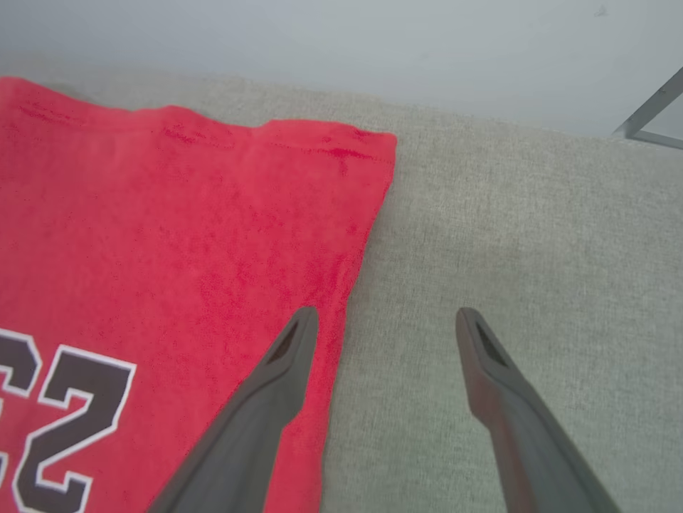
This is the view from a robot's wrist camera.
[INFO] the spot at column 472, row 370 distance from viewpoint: 9 centimetres
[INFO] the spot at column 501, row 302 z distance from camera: 20 centimetres
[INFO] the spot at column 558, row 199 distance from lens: 22 centimetres
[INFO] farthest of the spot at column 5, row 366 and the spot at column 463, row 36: the spot at column 463, row 36
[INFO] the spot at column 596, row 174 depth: 22 centimetres
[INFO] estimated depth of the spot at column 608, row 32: 27 centimetres
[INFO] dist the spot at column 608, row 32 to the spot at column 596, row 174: 16 centimetres
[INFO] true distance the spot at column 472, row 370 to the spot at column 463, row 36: 34 centimetres
